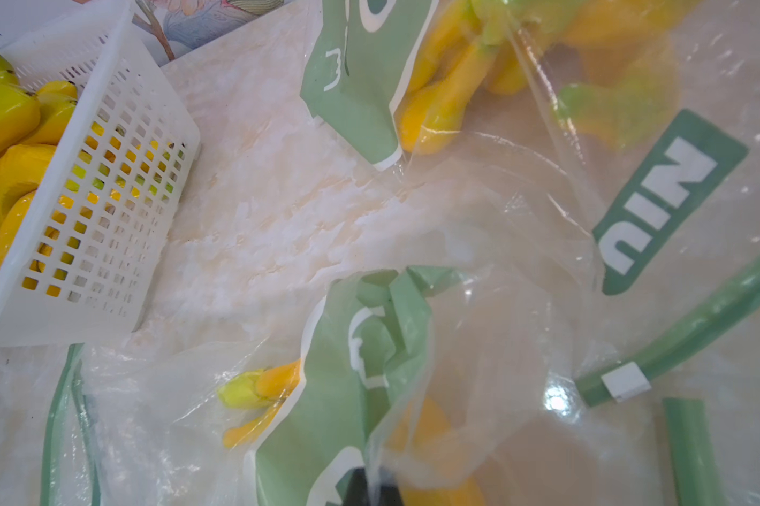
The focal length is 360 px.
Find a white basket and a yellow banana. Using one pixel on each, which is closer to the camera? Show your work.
White basket: at (78, 301), depth ≈ 24.6 cm
Yellow banana: at (57, 105), depth ≈ 28.6 cm
Depths: 24.6 < 28.6
Closer to the camera: white basket
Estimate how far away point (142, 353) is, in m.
0.29
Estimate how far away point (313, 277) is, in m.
0.24
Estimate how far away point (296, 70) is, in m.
0.32
